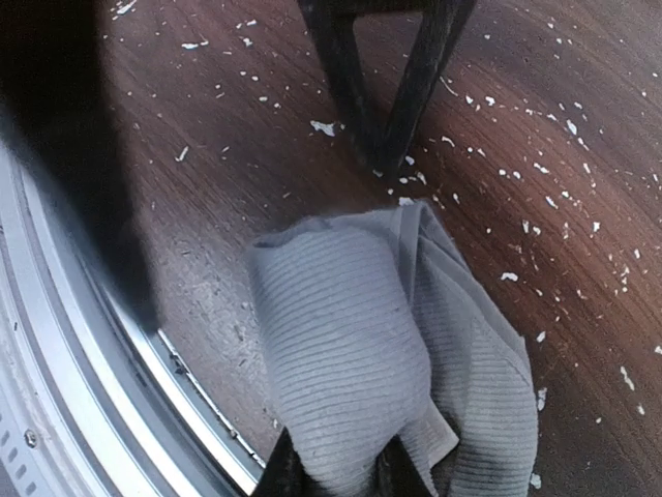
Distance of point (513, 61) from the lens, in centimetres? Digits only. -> 13.6
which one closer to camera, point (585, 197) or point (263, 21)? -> point (585, 197)
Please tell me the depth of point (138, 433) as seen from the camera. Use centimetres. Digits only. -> 11.7
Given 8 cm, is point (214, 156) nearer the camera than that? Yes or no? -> No.
